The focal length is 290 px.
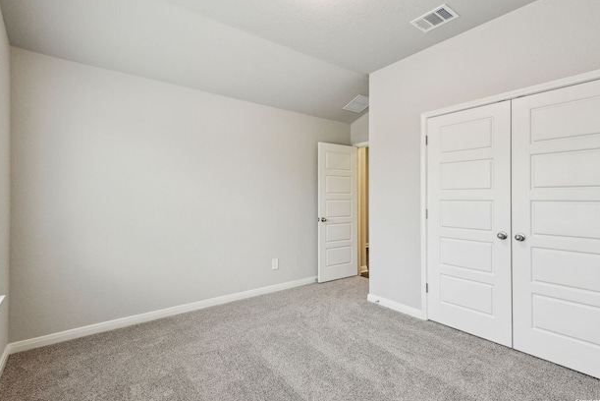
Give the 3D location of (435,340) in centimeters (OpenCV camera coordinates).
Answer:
(119, 123, 251)

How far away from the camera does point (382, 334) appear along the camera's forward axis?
2.63 metres

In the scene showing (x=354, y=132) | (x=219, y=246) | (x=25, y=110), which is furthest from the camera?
(x=354, y=132)

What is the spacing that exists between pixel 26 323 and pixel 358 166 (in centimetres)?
434

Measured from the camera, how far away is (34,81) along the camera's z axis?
248cm

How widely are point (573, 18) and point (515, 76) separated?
0.46 m

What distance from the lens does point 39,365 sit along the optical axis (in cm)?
222

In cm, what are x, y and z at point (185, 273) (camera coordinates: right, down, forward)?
(-130, 83, 326)

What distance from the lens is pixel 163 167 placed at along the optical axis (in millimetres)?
3106

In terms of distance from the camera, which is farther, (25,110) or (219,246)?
(219,246)

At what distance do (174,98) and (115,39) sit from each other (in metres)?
0.76

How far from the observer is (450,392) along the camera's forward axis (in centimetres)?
183

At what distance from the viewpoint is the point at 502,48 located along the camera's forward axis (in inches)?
95.1

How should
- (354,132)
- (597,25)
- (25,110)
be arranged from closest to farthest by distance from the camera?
1. (597,25)
2. (25,110)
3. (354,132)

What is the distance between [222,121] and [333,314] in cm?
259

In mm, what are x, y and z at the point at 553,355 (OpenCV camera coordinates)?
(1892, 1153, 2126)

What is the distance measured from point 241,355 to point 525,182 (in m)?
2.66

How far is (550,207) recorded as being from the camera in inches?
84.8

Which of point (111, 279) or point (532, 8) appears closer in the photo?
point (532, 8)

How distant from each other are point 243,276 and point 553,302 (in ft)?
10.1

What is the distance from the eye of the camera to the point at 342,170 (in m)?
4.49

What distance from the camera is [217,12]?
2375 mm

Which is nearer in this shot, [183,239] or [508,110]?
[508,110]
